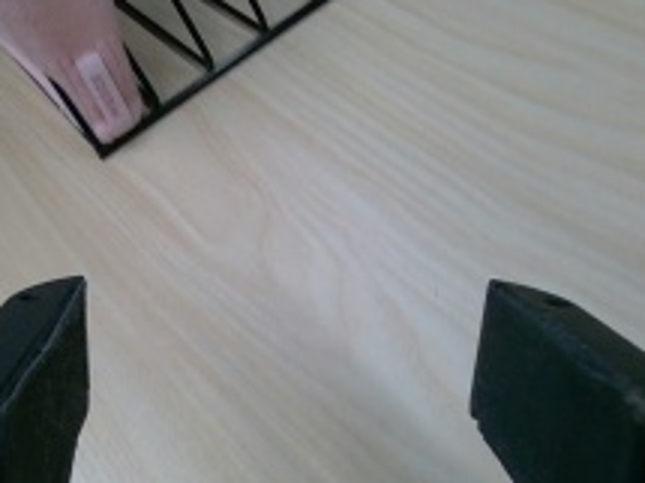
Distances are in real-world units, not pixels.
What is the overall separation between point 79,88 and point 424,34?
145 mm

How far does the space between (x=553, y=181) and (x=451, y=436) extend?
0.096 m

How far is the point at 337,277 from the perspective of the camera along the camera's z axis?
22.3 centimetres

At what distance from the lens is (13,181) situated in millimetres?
279

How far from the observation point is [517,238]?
222 millimetres

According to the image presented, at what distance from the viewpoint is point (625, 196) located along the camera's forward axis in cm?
22.6

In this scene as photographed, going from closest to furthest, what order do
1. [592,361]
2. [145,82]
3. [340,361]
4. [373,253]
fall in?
[592,361] → [340,361] → [373,253] → [145,82]

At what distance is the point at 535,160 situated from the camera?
0.786ft

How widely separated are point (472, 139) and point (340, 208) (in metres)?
0.054

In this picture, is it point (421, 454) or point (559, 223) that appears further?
point (559, 223)

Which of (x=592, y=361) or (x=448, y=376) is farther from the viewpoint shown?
(x=448, y=376)

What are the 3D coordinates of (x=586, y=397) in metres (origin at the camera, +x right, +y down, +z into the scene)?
(0.030, 0.018, 0.080)

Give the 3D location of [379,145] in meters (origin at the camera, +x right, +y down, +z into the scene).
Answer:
(0.020, -0.036, 0.255)

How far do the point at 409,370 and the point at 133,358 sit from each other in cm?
9.2

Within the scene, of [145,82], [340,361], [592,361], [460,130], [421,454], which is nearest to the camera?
[592,361]

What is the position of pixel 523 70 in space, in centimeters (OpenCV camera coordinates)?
(7.5, -6.5, 26.6)

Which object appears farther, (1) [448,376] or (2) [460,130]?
(2) [460,130]

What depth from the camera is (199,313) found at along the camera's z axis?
22.4 cm

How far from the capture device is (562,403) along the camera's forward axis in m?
0.084

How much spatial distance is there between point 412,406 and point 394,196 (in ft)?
0.258

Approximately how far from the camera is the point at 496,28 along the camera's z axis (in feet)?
0.924

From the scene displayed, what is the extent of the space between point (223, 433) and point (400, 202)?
0.332 ft

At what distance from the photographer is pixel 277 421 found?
0.645ft
